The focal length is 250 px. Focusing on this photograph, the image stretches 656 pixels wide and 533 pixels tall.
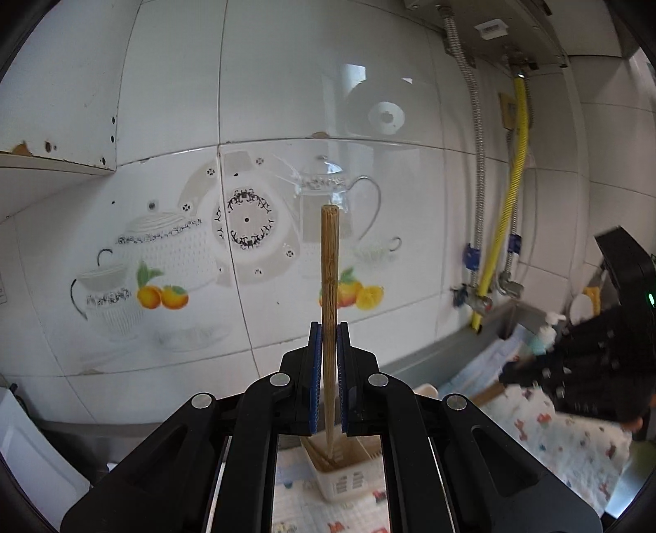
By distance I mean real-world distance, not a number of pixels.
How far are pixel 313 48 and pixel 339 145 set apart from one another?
0.469 ft

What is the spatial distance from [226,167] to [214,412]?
0.808 feet

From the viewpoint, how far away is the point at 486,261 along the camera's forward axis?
453mm

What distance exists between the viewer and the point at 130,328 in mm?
236

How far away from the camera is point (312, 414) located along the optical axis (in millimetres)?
70

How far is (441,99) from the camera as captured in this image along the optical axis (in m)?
0.324

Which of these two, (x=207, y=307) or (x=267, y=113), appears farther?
(x=207, y=307)

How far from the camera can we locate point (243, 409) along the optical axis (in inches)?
2.43

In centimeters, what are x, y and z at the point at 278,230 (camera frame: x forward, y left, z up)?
(28.5, 5.6, 4.1)

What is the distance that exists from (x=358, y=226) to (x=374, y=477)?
0.346 metres

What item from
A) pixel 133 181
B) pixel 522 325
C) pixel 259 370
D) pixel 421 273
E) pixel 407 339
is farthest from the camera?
pixel 522 325

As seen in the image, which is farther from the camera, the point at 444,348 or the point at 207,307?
the point at 444,348

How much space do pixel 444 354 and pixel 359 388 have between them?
1.479ft

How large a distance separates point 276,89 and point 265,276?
223 mm

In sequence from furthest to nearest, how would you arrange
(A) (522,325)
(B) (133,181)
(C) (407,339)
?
(A) (522,325), (C) (407,339), (B) (133,181)

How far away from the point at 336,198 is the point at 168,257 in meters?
0.209

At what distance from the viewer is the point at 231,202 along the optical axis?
0.255m

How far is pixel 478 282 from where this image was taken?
0.473 meters

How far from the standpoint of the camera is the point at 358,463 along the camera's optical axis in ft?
0.702

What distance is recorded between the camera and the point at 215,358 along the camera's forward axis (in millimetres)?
293

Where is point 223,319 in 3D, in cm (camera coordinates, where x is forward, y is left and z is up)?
(28.5, 12.6, -6.4)

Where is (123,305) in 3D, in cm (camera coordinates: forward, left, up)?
(22.8, 24.4, -4.7)

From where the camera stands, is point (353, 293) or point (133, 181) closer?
point (133, 181)
